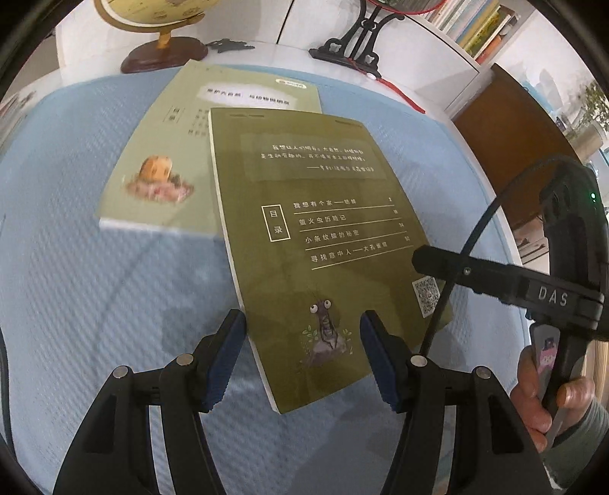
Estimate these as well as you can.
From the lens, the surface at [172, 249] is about 12.3 cm away.
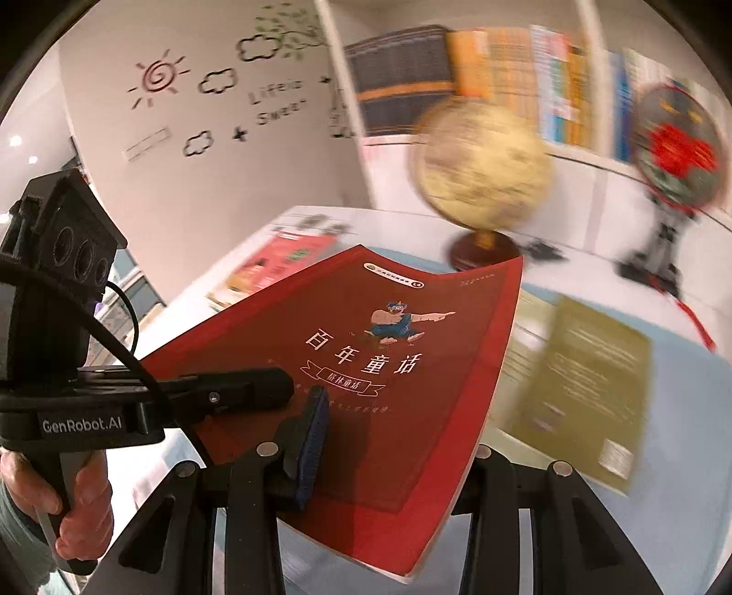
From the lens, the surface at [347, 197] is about 204.4 cm away.
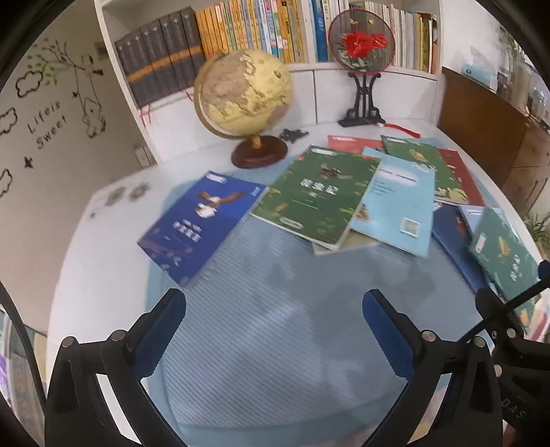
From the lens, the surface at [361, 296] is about 24.1 cm away.
